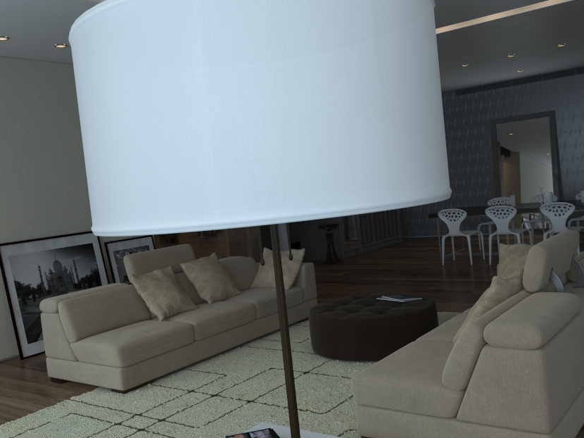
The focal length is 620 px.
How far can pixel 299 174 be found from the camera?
35.8 inches

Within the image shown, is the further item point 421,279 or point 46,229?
point 421,279

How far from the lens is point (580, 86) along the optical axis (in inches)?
453

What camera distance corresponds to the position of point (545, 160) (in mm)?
11903

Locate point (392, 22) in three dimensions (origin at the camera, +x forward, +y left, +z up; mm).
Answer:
(975, -157, 305)

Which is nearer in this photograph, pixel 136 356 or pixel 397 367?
pixel 397 367

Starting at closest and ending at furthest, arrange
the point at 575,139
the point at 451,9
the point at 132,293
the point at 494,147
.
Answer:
the point at 132,293, the point at 451,9, the point at 575,139, the point at 494,147

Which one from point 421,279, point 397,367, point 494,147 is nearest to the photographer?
point 397,367

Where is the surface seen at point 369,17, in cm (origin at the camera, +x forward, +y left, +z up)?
(95, -12, 30)

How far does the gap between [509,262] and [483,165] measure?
8081mm

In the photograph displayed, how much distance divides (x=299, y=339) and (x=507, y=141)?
8.26m

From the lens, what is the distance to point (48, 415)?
166 inches

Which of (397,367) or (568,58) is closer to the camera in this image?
(397,367)

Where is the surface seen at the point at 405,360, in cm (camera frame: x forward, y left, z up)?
(345, -62, -78)

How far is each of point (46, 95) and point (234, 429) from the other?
14.7ft

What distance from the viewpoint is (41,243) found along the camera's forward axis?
21.0ft

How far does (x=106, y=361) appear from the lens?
460 centimetres

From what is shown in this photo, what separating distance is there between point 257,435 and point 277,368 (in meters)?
1.90

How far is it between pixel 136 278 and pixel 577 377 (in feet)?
11.7

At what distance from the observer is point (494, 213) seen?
9.27m

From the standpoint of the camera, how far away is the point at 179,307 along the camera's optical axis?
5.43m

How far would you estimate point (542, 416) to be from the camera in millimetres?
2743

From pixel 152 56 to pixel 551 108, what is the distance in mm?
12170
